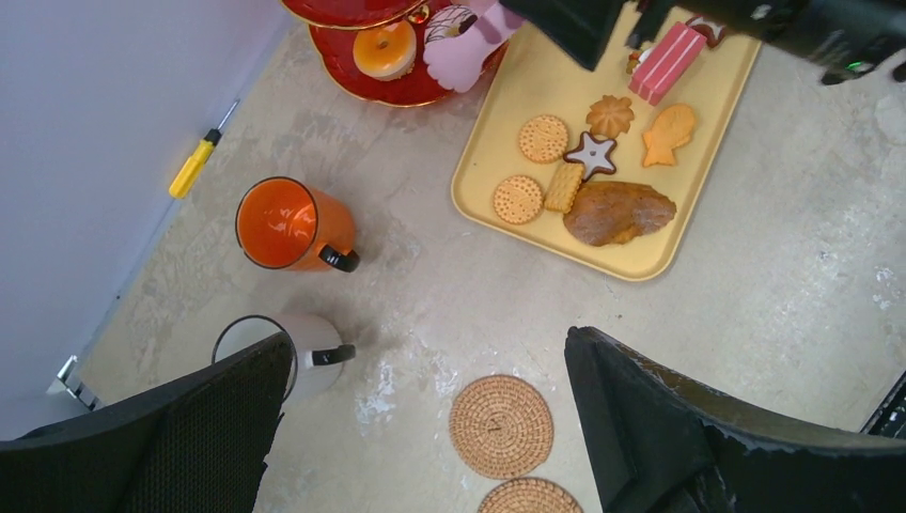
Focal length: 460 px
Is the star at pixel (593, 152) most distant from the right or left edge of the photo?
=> Left
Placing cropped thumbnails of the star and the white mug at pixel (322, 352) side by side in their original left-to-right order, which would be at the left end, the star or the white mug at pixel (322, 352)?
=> The white mug
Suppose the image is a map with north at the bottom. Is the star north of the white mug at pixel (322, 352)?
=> No
